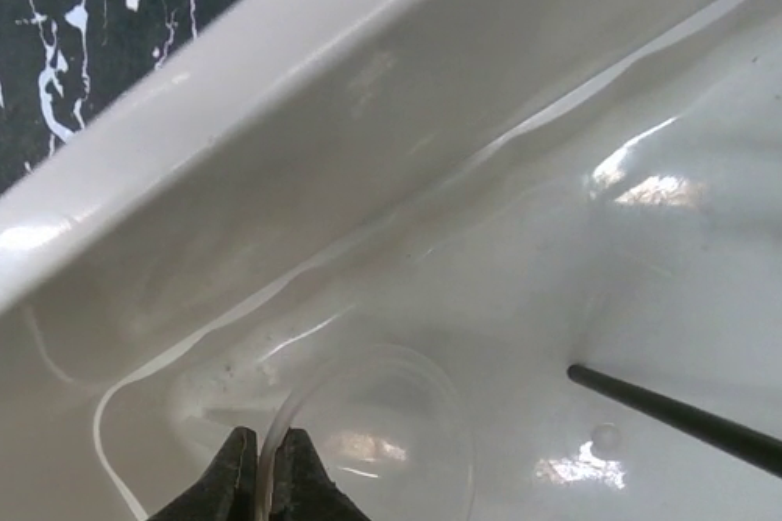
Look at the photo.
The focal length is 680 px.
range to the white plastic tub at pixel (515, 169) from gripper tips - 10.9 centimeters
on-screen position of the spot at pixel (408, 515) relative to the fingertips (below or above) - below
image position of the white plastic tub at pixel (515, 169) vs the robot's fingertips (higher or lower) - higher
